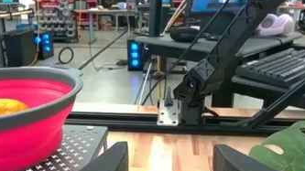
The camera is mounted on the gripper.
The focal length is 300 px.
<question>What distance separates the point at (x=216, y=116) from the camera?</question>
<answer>75.2 centimetres</answer>
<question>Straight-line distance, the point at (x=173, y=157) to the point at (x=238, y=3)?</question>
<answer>79.7 centimetres</answer>
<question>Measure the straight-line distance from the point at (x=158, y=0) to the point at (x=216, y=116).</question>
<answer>60.8 centimetres</answer>
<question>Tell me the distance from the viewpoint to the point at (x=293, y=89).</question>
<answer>67.1 centimetres</answer>
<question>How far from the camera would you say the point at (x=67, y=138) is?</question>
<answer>38.6 centimetres</answer>
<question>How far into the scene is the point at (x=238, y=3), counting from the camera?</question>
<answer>117.6 centimetres</answer>
